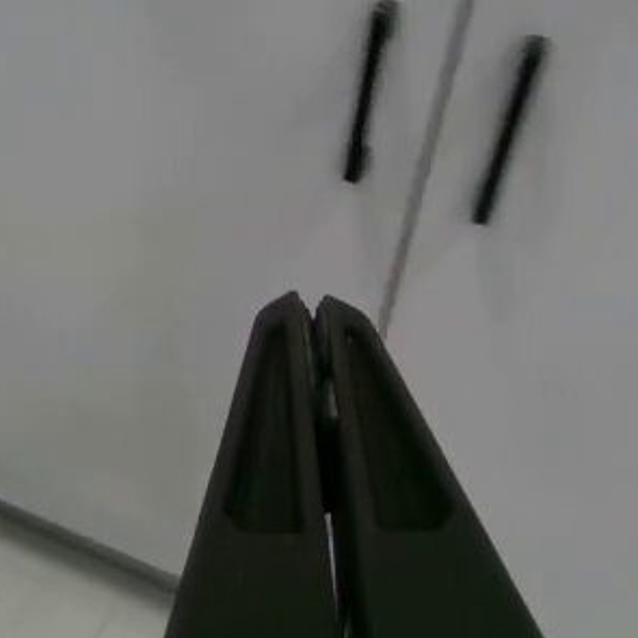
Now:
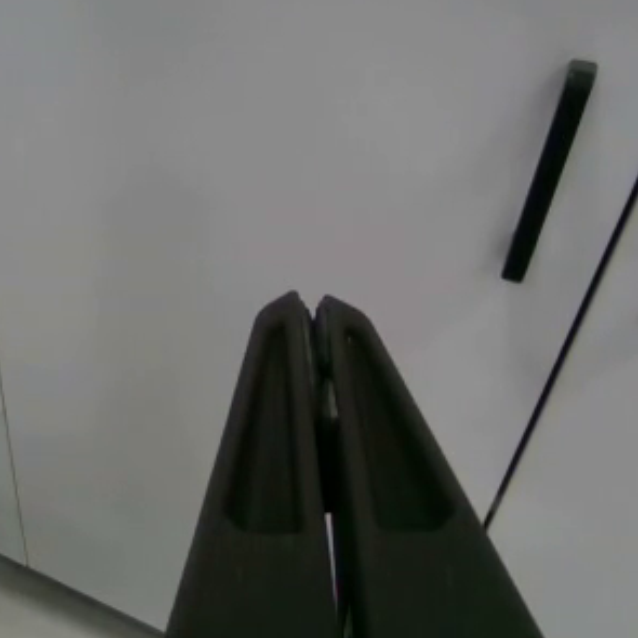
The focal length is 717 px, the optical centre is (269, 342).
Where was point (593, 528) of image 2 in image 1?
[438, 403]
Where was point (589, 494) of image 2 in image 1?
[431, 371]
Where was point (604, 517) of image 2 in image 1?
[445, 392]
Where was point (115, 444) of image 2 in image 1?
[51, 361]
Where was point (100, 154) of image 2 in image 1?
[25, 93]
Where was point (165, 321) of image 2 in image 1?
[86, 241]
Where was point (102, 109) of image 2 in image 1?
[25, 52]
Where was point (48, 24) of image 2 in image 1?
out of view
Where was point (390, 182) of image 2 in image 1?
[257, 107]
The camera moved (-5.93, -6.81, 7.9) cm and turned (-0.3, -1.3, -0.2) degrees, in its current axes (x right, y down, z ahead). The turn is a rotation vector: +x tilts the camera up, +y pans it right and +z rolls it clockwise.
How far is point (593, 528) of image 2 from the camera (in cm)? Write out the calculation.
Match in image 1: (438, 403)
Lens distortion: small
Corrected for the turn = (438, 403) rotated by (0.3, 1.3, 0.2) degrees = (455, 400)
Parallax in x = 455 - 593 = -138 px
Pixels from centre = 455 - 269 = 186 px
Depth = (focal length · move right - pixels from centre · move ahead) / parallax = (717 · (-5.93) - 186 · 7.9) / (-138) = (-4251.81 - 1469.4) / (-138) = -5721.21 / (-138) = 41.5 cm
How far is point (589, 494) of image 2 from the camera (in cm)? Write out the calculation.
Match in image 1: (431, 371)
Lens distortion: small
Corrected for the turn = (431, 371) rotated by (0.3, 1.3, 0.2) degrees = (448, 368)
Parallax in x = 448 - 589 = -141 px
Pixels from centre = 448 - 269 = 179 px
Depth = (focal length · move right - pixels from centre · move ahead) / parallax = (717 · (-5.93) - 179 · 7.9) / (-141) = (-4251.81 - 1414.1) / (-141) = -5665.91 / (-141) = 40.2 cm
